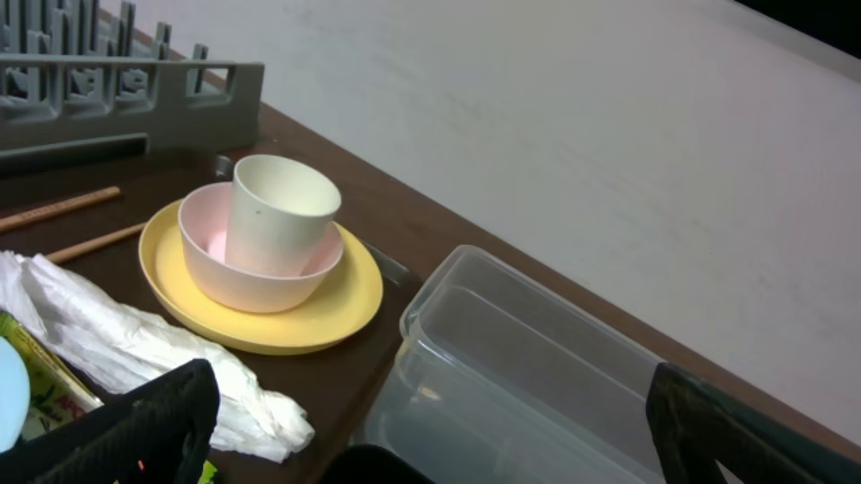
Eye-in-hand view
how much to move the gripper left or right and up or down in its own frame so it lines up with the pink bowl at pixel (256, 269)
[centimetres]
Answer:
left: 12.0 cm, down: 7.3 cm
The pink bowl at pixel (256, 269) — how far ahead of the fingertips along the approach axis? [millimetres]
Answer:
195 mm
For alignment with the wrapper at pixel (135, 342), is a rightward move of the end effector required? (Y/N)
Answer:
N
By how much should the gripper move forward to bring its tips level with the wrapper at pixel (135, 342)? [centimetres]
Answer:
12.5 cm
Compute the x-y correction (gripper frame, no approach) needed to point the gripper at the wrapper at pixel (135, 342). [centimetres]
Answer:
left: 16.5 cm, down: 8.2 cm
